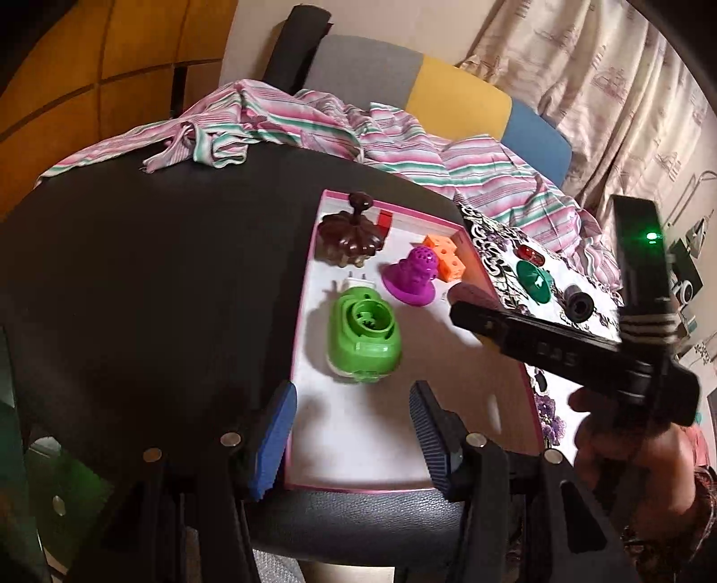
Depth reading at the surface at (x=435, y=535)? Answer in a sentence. The surface at (x=435, y=535) sits about 13.4 centimetres away.
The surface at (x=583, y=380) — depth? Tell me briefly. Depth: 8.8 centimetres.
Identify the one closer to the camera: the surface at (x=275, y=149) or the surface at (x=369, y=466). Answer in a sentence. That's the surface at (x=369, y=466).
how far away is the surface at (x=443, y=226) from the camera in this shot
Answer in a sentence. Its depth is about 33.4 centimetres.
